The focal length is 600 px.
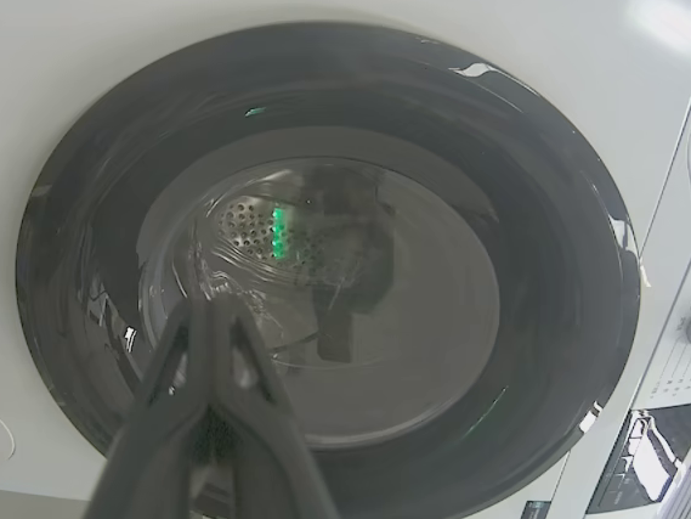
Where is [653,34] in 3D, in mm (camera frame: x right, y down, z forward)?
(174, -129, 367)

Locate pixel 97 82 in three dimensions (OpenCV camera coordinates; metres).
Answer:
(-0.164, -0.118, 0.371)

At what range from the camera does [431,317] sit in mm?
529

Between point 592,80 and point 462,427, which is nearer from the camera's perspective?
point 592,80

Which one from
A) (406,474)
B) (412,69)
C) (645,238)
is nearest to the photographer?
(412,69)

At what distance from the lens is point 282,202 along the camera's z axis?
0.482 metres

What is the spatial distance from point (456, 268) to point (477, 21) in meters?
0.198

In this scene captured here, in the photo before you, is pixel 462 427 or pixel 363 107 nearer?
pixel 363 107

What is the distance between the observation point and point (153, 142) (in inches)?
14.73

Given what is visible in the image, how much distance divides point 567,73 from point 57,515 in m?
1.029

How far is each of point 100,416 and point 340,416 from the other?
217 mm

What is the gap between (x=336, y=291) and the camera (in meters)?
0.534

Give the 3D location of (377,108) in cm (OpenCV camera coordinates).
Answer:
(1.9, -9.3, 37.7)

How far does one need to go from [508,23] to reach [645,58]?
0.271ft

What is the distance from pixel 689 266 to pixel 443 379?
0.645ft

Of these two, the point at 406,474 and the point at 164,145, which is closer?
the point at 164,145

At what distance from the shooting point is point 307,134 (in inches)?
15.68

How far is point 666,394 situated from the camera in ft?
1.769

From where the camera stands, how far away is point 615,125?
400mm

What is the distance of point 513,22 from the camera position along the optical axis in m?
0.360

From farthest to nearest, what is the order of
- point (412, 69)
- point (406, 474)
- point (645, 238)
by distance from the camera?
point (406, 474)
point (645, 238)
point (412, 69)

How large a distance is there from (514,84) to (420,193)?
0.118 m

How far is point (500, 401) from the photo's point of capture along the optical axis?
514 mm
